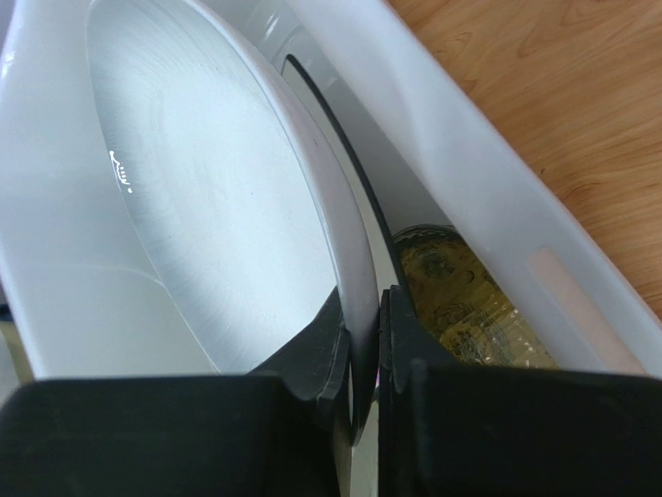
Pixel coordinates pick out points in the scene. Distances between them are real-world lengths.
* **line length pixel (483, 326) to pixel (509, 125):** 11 cm.
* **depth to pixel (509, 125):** 24 cm.
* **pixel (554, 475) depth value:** 3 cm.
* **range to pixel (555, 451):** 3 cm.
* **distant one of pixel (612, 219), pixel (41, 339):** Pixel (41, 339).
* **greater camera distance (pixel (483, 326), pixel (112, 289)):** Pixel (112, 289).
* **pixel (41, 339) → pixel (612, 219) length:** 36 cm.
